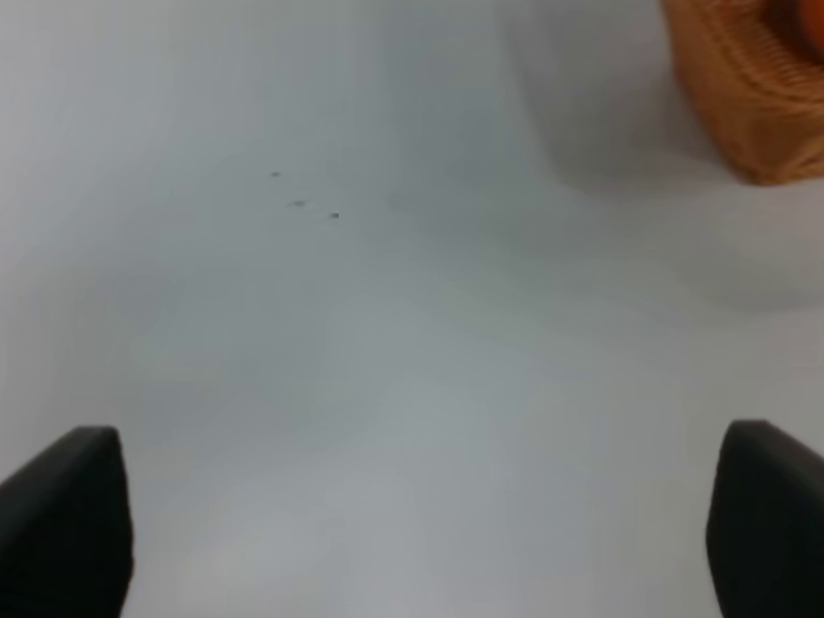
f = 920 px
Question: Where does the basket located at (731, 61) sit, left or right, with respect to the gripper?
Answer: right

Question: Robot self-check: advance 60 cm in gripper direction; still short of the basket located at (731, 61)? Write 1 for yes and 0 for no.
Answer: 0

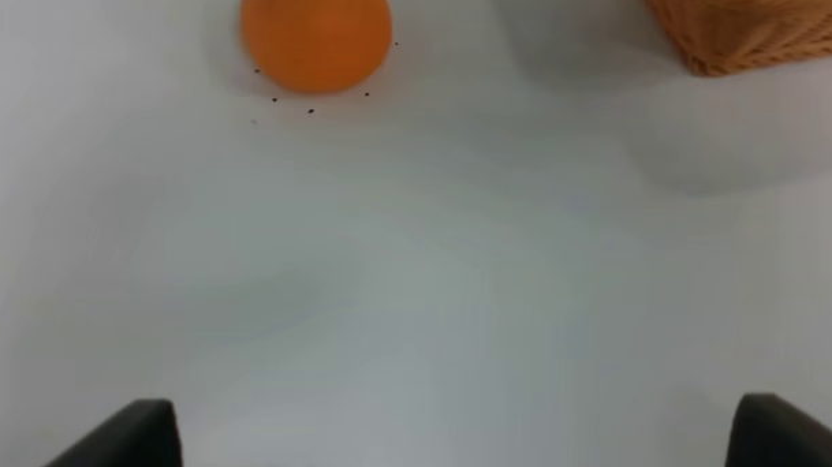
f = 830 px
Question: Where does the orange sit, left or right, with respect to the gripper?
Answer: left

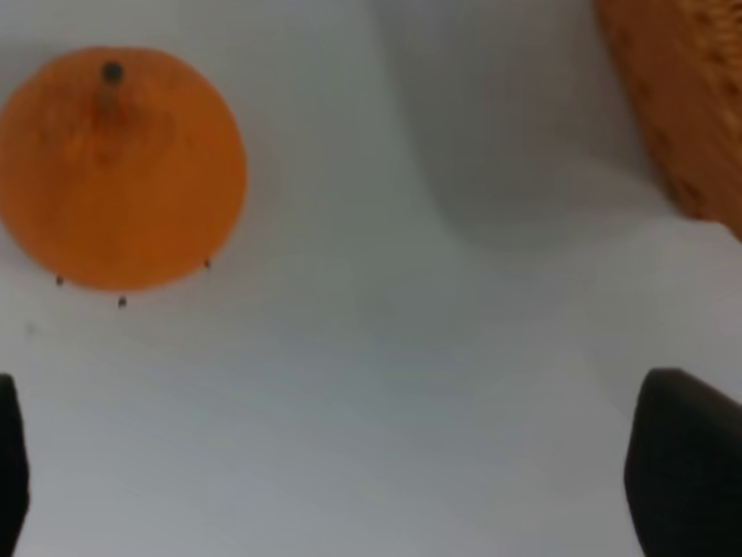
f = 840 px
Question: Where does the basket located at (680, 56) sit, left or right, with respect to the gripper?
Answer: right

